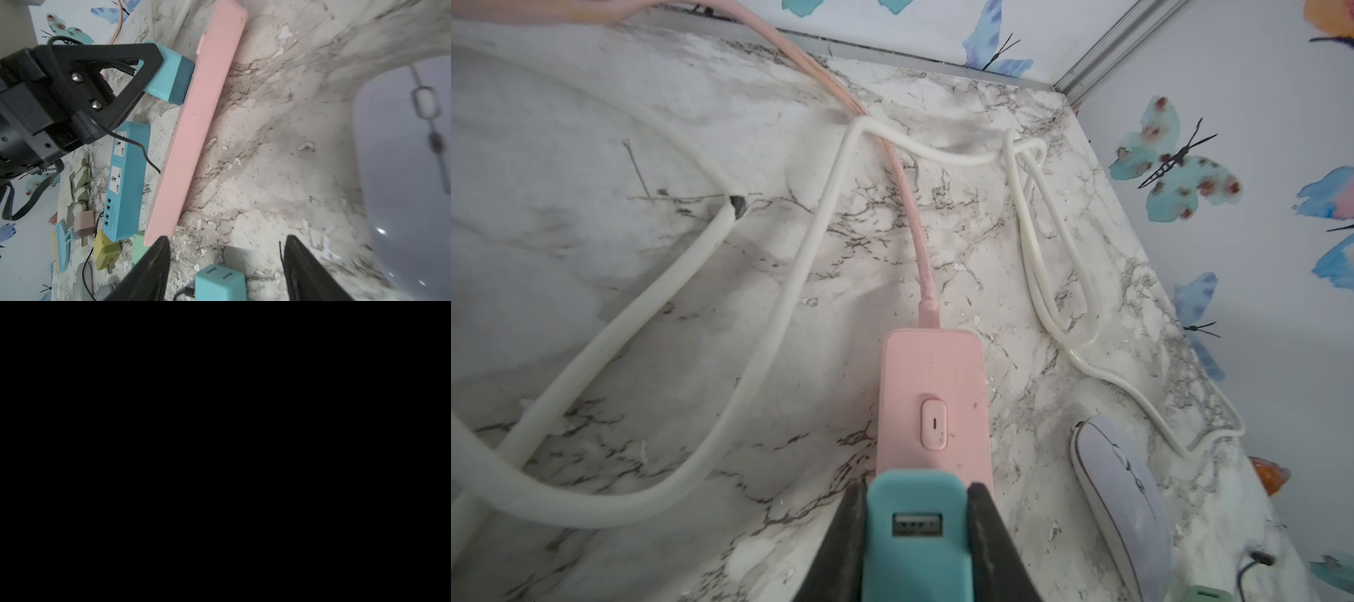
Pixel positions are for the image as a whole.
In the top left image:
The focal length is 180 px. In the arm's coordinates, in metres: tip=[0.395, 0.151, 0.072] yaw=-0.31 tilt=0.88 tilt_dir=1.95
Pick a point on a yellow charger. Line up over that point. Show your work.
Yellow charger: pixel (106, 253)
Where the gripper would land: (270, 224)
Offset right in the picture ≈ -0.256 m
Offset up in the picture ≈ -0.073 m
Picture right, in the arm's axes = (cos(yaw), sin(yaw)) = (cos(-0.31), sin(-0.31)) = (0.952, -0.305)
Picture up, in the arm's axes = (-sin(yaw), cos(yaw)) = (0.305, 0.952)
Move = offset right · picture right + offset up · picture up = -0.256 · (0.952, -0.305) + (-0.073) · (0.305, 0.952) = (-0.266, 0.009) m
New position = tip + move = (0.395, 0.151) + (-0.266, 0.009) = (0.129, 0.160) m
Length of the move = √((-0.266)² + 0.009²) = 0.266 m
Lined up before the move (within 0.02 m)? 0.266 ≥ 0.02, so no
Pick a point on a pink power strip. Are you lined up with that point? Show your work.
Pink power strip: pixel (200, 119)
Where the gripper would land: (270, 224)
Offset right in the picture ≈ -0.046 m
Offset up in the picture ≈ 0.082 m
Picture right, in the arm's axes = (cos(yaw), sin(yaw)) = (cos(-0.31), sin(-0.31)) = (0.952, -0.305)
Picture up, in the arm's axes = (-sin(yaw), cos(yaw)) = (0.305, 0.952)
Move = offset right · picture right + offset up · picture up = -0.046 · (0.952, -0.305) + 0.082 · (0.305, 0.952) = (-0.019, 0.092) m
New position = tip + move = (0.395, 0.151) + (-0.019, 0.092) = (0.376, 0.243) m
Length of the move = √((-0.019)² + 0.092²) = 0.094 m
Lined up (within 0.02 m)? 0.094 ≥ 0.02, so no
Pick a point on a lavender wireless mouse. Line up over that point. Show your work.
Lavender wireless mouse: pixel (423, 179)
Where the gripper would land: (270, 224)
Offset right in the picture ≈ 0.085 m
Offset up in the picture ≈ 0.034 m
Picture right, in the arm's axes = (cos(yaw), sin(yaw)) = (cos(-0.31), sin(-0.31)) = (0.952, -0.305)
Picture up, in the arm's axes = (-sin(yaw), cos(yaw)) = (0.305, 0.952)
Move = offset right · picture right + offset up · picture up = 0.085 · (0.952, -0.305) + 0.034 · (0.305, 0.952) = (0.091, 0.006) m
New position = tip + move = (0.395, 0.151) + (0.091, 0.006) = (0.486, 0.157) m
Length of the move = √(0.091² + 0.006²) = 0.091 m
Lined up before the move (within 0.02 m)? 0.091 ≥ 0.02, so no
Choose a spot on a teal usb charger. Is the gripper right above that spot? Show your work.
Teal usb charger: pixel (170, 79)
Where the gripper would land: (270, 224)
Offset right in the picture ≈ -0.056 m
Offset up in the picture ≈ 0.109 m
Picture right, in the arm's axes = (cos(yaw), sin(yaw)) = (cos(-0.31), sin(-0.31)) = (0.952, -0.305)
Picture up, in the arm's axes = (-sin(yaw), cos(yaw)) = (0.305, 0.952)
Move = offset right · picture right + offset up · picture up = -0.056 · (0.952, -0.305) + 0.109 · (0.305, 0.952) = (-0.020, 0.121) m
New position = tip + move = (0.395, 0.151) + (-0.020, 0.121) = (0.375, 0.272) m
Length of the move = √((-0.020)² + 0.121²) = 0.123 m
Lined up (within 0.02 m)? 0.123 ≥ 0.02, so no
